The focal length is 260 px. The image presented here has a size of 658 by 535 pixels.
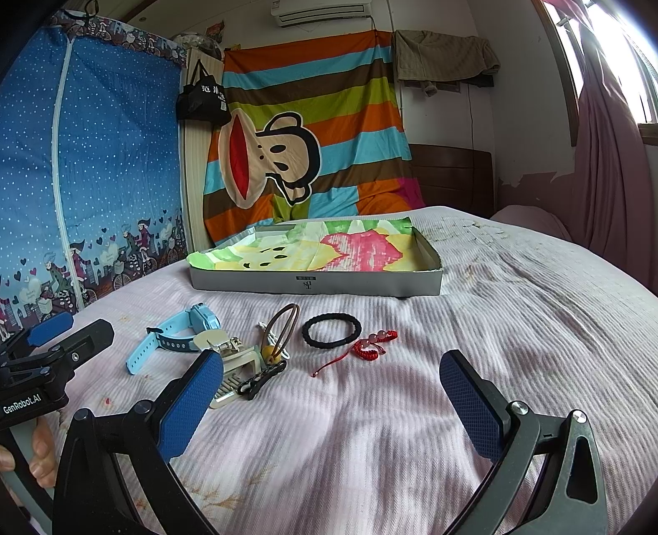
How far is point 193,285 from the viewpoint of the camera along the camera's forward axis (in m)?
0.339

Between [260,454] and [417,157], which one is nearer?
[260,454]

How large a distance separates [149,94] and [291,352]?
4.375 ft

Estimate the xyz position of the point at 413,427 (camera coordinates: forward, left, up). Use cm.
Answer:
(14.4, -5.9, -10.9)

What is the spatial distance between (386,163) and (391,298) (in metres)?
1.400

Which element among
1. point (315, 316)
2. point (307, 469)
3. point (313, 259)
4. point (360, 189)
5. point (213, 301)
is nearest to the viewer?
point (307, 469)

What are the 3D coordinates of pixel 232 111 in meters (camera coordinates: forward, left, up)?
(1.383, 0.634, 1.037)

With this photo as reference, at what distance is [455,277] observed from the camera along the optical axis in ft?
1.067

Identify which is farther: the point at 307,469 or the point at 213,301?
the point at 213,301

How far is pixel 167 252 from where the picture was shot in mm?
1064

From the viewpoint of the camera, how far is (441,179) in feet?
5.118

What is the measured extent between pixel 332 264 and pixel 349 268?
0.032 metres

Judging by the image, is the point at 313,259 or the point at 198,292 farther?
the point at 313,259

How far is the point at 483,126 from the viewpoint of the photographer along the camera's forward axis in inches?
55.41

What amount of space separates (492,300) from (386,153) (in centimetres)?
145.4

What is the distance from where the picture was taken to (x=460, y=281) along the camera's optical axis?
31.3 centimetres

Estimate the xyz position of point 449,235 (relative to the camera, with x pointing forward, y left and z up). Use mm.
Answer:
(469, -240, 66)

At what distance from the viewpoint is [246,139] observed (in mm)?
1427

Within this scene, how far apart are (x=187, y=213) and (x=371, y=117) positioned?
4.205 ft

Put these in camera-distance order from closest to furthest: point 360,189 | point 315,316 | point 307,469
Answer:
point 307,469
point 315,316
point 360,189

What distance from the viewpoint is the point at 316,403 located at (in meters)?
0.175

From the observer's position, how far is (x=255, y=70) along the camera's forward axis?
1405mm

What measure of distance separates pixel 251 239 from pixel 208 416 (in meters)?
0.432
